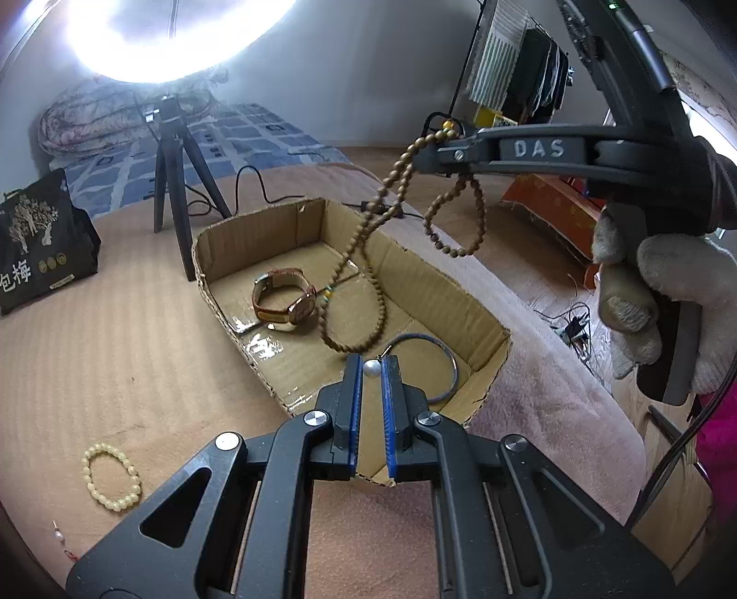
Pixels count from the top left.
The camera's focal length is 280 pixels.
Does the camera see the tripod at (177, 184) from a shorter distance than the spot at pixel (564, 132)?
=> No
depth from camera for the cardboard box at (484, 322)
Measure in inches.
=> 9.2 inches
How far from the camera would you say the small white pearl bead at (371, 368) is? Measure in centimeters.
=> 15.4 centimeters
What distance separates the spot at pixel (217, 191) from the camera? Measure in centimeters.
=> 31.1 centimeters
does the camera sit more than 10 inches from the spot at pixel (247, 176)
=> Yes
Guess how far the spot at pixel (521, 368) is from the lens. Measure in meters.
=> 0.273 meters
